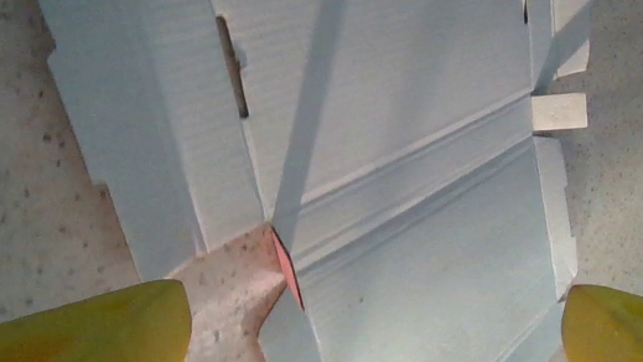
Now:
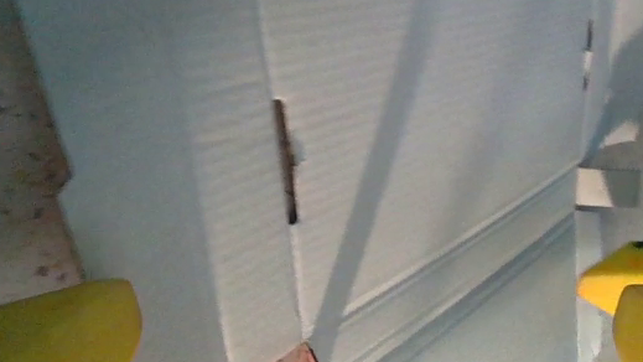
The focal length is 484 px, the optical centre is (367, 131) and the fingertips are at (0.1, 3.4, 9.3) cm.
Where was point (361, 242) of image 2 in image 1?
[309, 140]
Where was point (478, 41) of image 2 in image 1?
out of view
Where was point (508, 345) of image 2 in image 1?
[474, 249]
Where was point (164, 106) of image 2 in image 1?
[125, 14]
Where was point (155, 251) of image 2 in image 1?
[129, 126]
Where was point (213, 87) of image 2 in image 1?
[164, 1]
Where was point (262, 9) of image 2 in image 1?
out of view
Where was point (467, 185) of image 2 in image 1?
[411, 99]
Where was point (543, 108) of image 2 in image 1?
[480, 36]
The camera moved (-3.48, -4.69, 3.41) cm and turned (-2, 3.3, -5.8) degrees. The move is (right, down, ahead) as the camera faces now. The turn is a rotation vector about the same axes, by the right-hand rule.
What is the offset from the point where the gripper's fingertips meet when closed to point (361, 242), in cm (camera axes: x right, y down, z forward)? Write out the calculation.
Match in image 1: (309, 140)
Lens distortion: small
Without the rotation = (309, 140) rotated by (2, -3.3, 5.8) degrees = (281, 116)
Parallax in y = 116 - 242 = -126 px
Pixels from centre = 116 - 131 = -15 px
Depth = (focal length × move down - pixels from centre × move ahead) / parallax = (484 × (-4.69) - (-15) × 3.41) / (-126) = (-2269.96 - (-51.15)) / (-126) = -2218.81 / (-126) = 17.6 cm
Right of the camera = (x - centre x) × depth / focal length = (361 - 367) × 17.6 / 484 = -0.2 cm
Down from the camera = (y - centre y) × depth / focal length = (242 - 131) × 17.6 / 484 = 4.0 cm
From the fingertips = (right, down, depth) - fingertips = (-0.2, 4.0, 17.6) - (0.1, 3.4, 9.3) = (-0.3, 0.6, 8.3) cm
Between the fingers? no
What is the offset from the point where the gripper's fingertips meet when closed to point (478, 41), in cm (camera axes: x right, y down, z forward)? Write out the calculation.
Match in image 1: out of view, so can't triangulate
Depth by eye ≈ 20.2 cm
Right of the camera = (x - centre x) × depth / focal length = (478 - 367) × 20.2 / 484 = 4.6 cm
Down from the camera = (y - centre y) × depth / focal length = (41 - 131) × 20.2 / 484 = -3.8 cm
From the fingertips = (right, down, depth) - fingertips = (4.6, -3.8, 20.2) - (0.1, 3.4, 9.3) = (4.5, -7.2, 10.9) cm
Between the fingers? no
